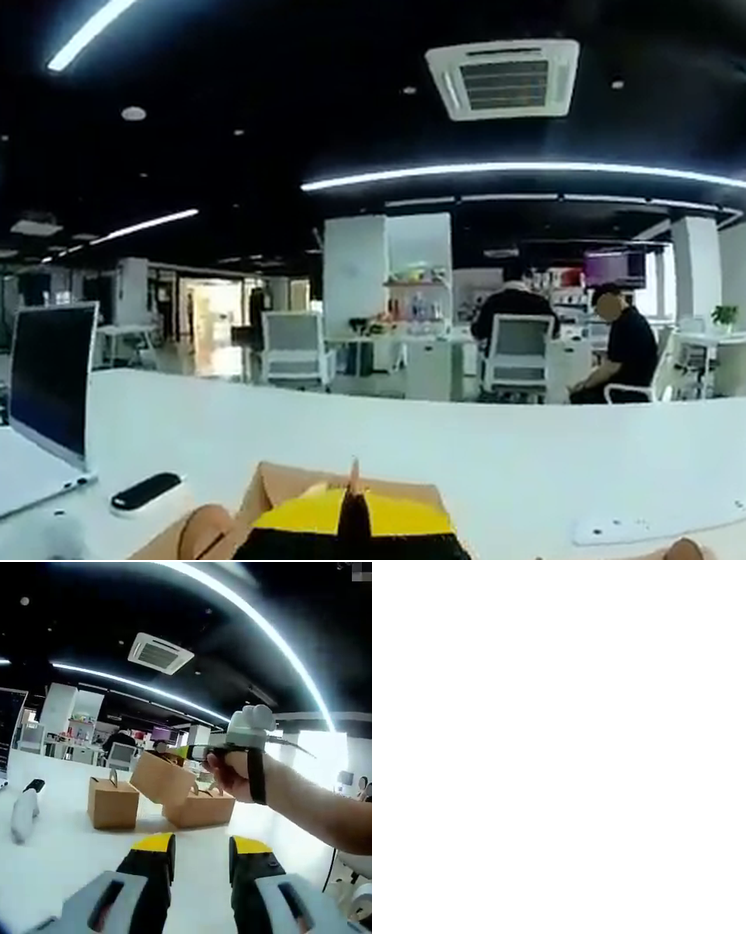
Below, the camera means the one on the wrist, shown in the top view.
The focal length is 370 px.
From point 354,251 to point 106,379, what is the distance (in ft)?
13.403

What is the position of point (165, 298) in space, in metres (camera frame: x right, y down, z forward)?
(-2.824, 0.195, 4.482)

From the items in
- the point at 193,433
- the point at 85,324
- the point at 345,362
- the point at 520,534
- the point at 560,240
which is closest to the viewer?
the point at 520,534

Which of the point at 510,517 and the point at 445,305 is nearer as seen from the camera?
the point at 510,517

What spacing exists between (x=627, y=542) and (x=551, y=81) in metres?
2.470

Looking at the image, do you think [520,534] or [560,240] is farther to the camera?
[560,240]

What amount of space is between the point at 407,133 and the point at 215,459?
10.408 ft

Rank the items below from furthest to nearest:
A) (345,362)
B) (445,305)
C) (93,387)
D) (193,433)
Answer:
(345,362), (445,305), (93,387), (193,433)

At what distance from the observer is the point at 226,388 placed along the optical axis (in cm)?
106.4

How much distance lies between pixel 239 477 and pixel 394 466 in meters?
0.245

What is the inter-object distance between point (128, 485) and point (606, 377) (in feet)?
7.181

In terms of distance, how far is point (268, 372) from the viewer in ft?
8.492

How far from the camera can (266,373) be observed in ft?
8.493

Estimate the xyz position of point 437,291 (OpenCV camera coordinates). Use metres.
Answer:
(0.677, 0.115, 3.881)

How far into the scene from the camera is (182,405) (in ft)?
2.768

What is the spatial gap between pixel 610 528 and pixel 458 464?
0.923 ft

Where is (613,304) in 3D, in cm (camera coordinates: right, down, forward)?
(141.9, 9.9, 184.1)

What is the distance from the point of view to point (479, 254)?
5157mm

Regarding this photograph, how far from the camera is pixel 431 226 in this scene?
409.1 centimetres

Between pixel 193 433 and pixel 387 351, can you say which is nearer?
pixel 193 433

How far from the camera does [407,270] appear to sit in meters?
4.054

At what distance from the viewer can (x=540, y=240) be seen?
514.1 centimetres

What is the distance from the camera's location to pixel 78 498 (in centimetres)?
30.3
